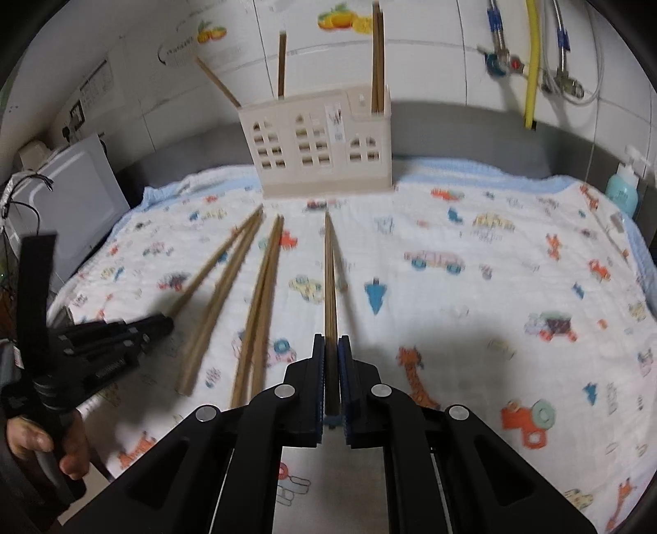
Q1. Can you tell how far the cream house-shaped utensil holder seen at (325, 144) is from the camera? No need to be exact. Spell it out.
A1. two hundred eighty-one millimetres

Q2. Can you tell how far pixel (144, 190) is from the camera? No need to be exact. Spell it out.
A2. four hundred eighty-four millimetres

Q3. Can you tell how far pixel (235, 331) is from the camera? No need to be exact. Spell it out.
A3. one hundred ninety-five millimetres

Q4. Can you tell how far pixel (282, 396) is from the camera? No need to be exact. Spell it out.
A4. seventy-three millimetres

Q5. Can you tell how far pixel (188, 103) is from the camera? No need to be exact. Spell it out.
A5. three hundred sixty-six millimetres

